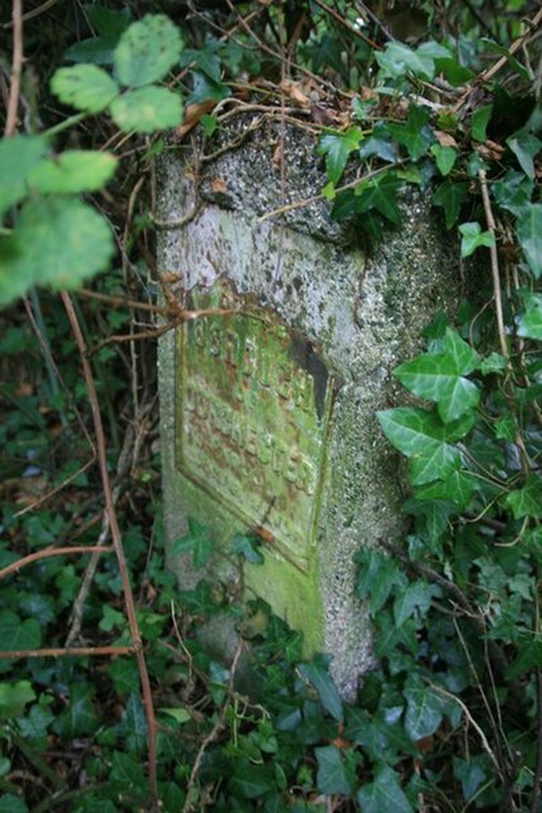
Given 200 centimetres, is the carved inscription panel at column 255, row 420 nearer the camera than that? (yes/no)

Yes.

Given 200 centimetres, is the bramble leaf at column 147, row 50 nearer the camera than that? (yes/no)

Yes.

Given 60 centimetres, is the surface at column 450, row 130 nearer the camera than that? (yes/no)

No.

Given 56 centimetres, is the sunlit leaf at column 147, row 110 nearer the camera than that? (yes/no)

No.

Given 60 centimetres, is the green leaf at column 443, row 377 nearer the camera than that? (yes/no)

No.

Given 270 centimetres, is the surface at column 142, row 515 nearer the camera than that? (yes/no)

Yes.

